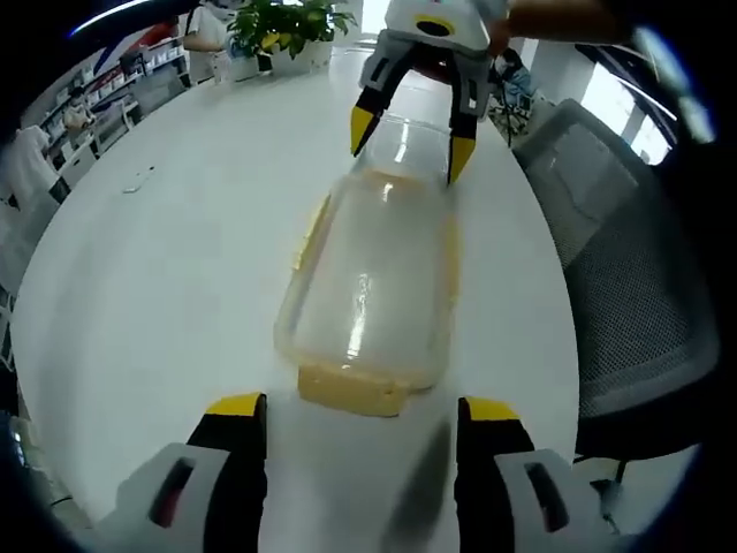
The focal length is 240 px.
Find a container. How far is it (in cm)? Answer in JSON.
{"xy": [364, 322], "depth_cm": 16.1}
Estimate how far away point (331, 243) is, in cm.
19.1
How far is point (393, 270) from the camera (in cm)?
18.2
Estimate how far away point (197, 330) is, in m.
0.15
